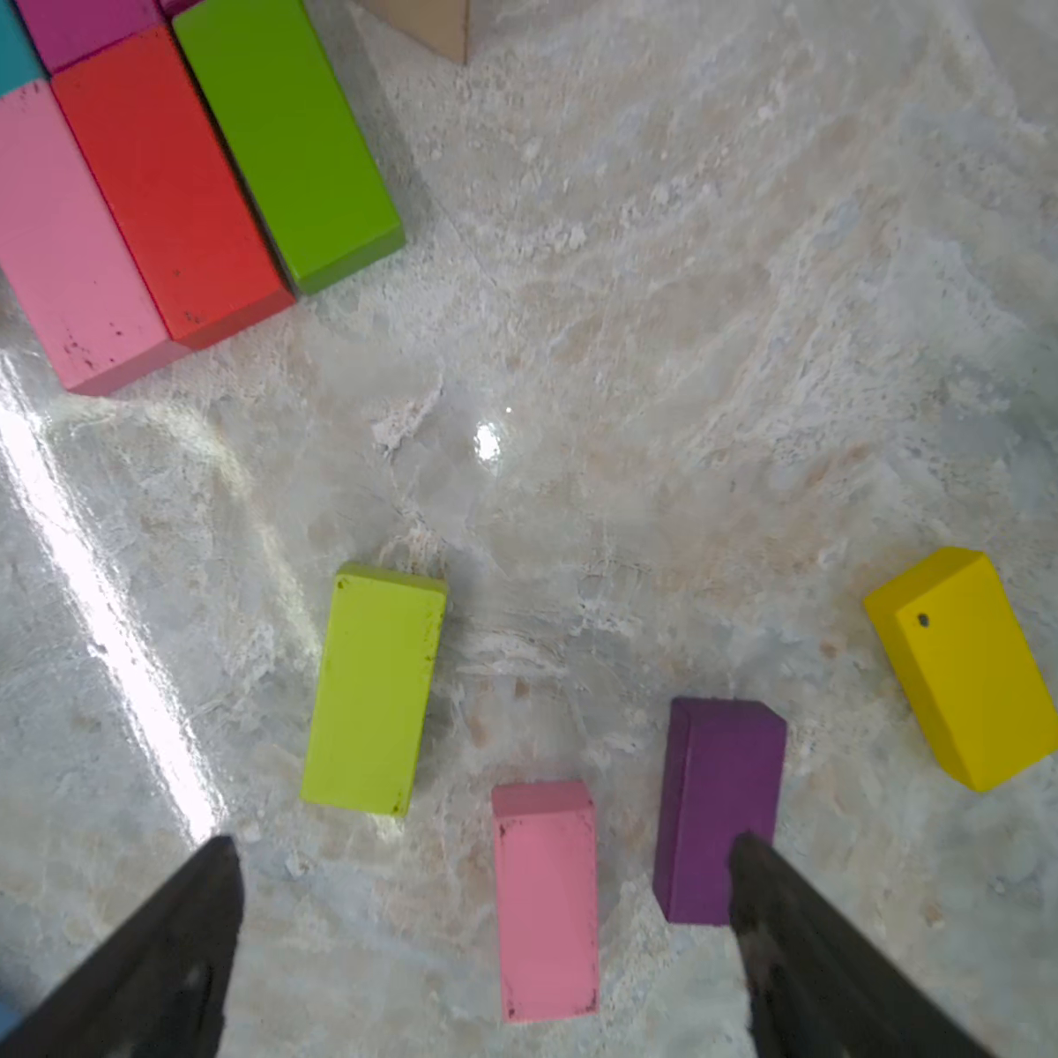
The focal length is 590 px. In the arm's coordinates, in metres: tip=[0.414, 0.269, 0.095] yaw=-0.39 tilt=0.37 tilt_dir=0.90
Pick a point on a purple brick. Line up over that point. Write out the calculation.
Purple brick: at (718, 806)
Where the gripper would land: (469, 681)
Error right in the image ≈ 0.071 m
Error up in the image ≈ -0.031 m
Image right, in the arm's axes = (cos(yaw), sin(yaw)) = (cos(-0.39), sin(-0.39)) = (0.925, -0.380)
Image up, in the arm's axes = (-sin(yaw), cos(yaw)) = (0.380, 0.925)
Move = error right × image right + error up × image up = 0.071 × (0.925, -0.380) + (-0.031) × (0.380, 0.925) = (0.054, -0.056) m
Target = tip + move = (0.414, 0.269) + (0.054, -0.056) = (0.468, 0.213) m
Distance to move = √(0.054² + (-0.056)²) = 0.078 m
Lined up before the move (within 0.02 m)? 0.078 ≥ 0.02, so no
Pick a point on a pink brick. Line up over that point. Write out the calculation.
Pink brick: at (546, 903)
Where the gripper would land: (469, 681)
Error right in the image ≈ 0.021 m
Error up in the image ≈ -0.056 m
Image right, in the arm's axes = (cos(yaw), sin(yaw)) = (cos(-0.39), sin(-0.39)) = (0.925, -0.380)
Image up, in the arm's axes = (-sin(yaw), cos(yaw)) = (0.380, 0.925)
Move = error right × image right + error up × image up = 0.021 × (0.925, -0.380) + (-0.056) × (0.380, 0.925) = (-0.002, -0.060) m
Target = tip + move = (0.414, 0.269) + (-0.002, -0.060) = (0.412, 0.209) m
Distance to move = √((-0.002)² + (-0.060)²) = 0.060 m
Lined up before the move (within 0.02 m)? 0.060 ≥ 0.02, so no
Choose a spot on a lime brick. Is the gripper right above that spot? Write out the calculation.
Lime brick: at (375, 687)
Where the gripper would land: (469, 681)
Error right in the image ≈ -0.027 m
Error up in the image ≈ 0.004 m
Image right, in the arm's axes = (cos(yaw), sin(yaw)) = (cos(-0.39), sin(-0.39)) = (0.925, -0.380)
Image up, in the arm's axes = (-sin(yaw), cos(yaw)) = (0.380, 0.925)
Move = error right × image right + error up × image up = -0.027 × (0.925, -0.380) + 0.004 × (0.380, 0.925) = (-0.023, 0.014) m
Target = tip + move = (0.414, 0.269) + (-0.023, 0.014) = (0.391, 0.283) m
Distance to move = √((-0.023)² + 0.014²) = 0.027 m
Lined up (within 0.02 m)? 0.027 ≥ 0.02, so no
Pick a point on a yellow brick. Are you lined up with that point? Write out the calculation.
Yellow brick: at (966, 669)
Where the gripper would land: (469, 681)
Error right in the image ≈ 0.141 m
Error up in the image ≈ 0.006 m
Image right, in the arm's axes = (cos(yaw), sin(yaw)) = (cos(-0.39), sin(-0.39)) = (0.925, -0.380)
Image up, in the arm's axes = (-sin(yaw), cos(yaw)) = (0.380, 0.925)
Move = error right × image right + error up × image up = 0.141 × (0.925, -0.380) + 0.006 × (0.380, 0.925) = (0.133, -0.048) m
Target = tip + move = (0.414, 0.269) + (0.133, -0.048) = (0.547, 0.221) m
Distance to move = √(0.133² + (-0.048)²) = 0.141 m
Lined up (within 0.02 m)? 0.141 ≥ 0.02, so no
